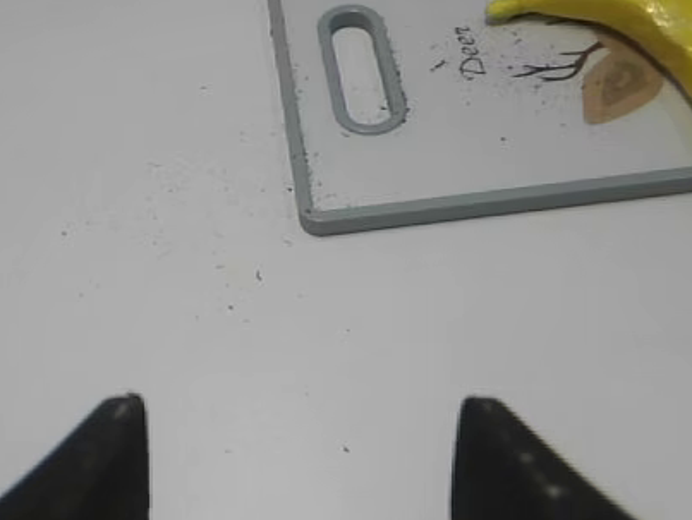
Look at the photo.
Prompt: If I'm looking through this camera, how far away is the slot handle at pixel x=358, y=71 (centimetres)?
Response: Approximately 48.7 centimetres.

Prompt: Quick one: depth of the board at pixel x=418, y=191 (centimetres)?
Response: Approximately 43.0 centimetres.

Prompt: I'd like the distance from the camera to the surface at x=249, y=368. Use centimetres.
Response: Approximately 37.8 centimetres.

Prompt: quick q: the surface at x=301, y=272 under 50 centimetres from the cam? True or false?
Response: True.

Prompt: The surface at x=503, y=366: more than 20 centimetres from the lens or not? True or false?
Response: True.

